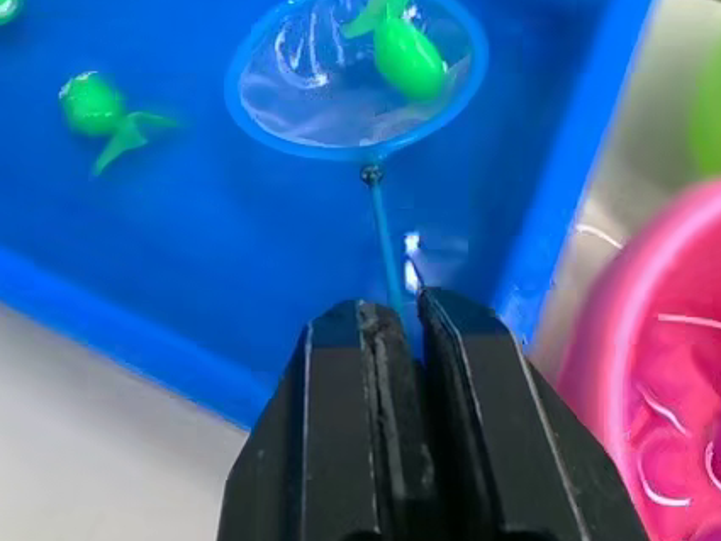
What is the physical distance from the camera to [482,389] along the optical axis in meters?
0.066

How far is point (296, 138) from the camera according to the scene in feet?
0.584

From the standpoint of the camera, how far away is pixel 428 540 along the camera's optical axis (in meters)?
0.062

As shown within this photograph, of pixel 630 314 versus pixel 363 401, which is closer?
pixel 363 401

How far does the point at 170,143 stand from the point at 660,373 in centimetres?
15.2

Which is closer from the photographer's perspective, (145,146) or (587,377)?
(587,377)

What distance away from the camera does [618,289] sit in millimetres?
111

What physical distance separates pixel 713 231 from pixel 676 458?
2.85 inches

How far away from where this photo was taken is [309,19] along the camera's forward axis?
194mm

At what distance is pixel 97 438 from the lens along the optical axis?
0.193 metres

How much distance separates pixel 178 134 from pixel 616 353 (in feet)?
0.474

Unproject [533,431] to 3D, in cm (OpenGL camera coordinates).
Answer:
(1.6, -1.5, -6.2)

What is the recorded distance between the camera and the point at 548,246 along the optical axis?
12.5 centimetres

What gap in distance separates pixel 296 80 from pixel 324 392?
5.49 inches

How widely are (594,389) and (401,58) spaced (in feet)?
0.341

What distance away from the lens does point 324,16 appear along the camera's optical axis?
7.61 inches

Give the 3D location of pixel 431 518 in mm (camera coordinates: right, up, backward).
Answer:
(7, -23, -62)

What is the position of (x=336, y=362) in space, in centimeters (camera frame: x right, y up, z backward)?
(-0.2, -0.9, -6.9)

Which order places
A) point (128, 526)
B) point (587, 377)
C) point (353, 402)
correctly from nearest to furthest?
point (353, 402)
point (587, 377)
point (128, 526)

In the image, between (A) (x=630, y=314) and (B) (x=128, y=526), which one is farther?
(B) (x=128, y=526)

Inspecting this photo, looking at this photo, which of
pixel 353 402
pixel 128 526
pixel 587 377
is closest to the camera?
pixel 353 402

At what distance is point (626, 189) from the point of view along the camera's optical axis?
0.638 feet

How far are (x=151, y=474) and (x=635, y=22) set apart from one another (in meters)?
0.170
